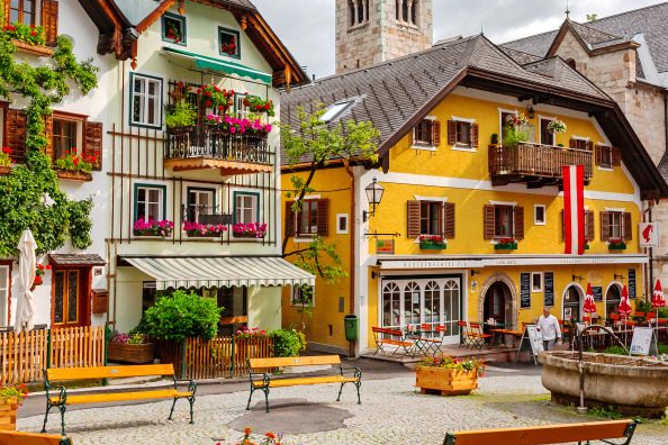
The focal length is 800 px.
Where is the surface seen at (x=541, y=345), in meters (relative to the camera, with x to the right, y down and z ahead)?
(6.29, 3.73, 24.10)

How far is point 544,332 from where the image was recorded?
23830 millimetres

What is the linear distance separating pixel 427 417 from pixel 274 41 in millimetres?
14733

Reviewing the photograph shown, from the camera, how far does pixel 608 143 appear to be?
3380 cm

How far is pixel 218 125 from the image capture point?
22.0 meters

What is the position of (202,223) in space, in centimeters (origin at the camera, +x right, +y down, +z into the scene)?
(-374, 1, 2291)

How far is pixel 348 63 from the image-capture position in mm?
61961

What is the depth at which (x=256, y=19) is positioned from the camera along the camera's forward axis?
958 inches

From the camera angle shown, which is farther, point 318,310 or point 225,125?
point 318,310

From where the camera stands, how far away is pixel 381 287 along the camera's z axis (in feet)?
83.0

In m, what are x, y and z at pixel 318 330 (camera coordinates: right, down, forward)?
(-0.49, 3.55, 26.20)

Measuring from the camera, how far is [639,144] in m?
33.4

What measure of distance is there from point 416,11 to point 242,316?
43.2 metres

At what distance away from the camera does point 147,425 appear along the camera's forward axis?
495 inches

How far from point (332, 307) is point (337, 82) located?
37.2 ft

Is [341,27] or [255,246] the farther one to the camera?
[341,27]

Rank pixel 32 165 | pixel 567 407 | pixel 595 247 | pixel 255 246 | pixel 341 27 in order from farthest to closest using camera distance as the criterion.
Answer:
pixel 341 27, pixel 595 247, pixel 255 246, pixel 32 165, pixel 567 407

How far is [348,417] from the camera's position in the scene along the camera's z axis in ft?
44.4

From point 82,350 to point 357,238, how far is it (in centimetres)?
962

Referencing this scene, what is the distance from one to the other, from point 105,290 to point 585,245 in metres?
19.4

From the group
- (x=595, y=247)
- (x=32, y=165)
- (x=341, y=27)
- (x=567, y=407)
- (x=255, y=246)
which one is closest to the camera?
(x=567, y=407)

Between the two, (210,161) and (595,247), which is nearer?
(210,161)

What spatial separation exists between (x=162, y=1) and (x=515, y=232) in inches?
599
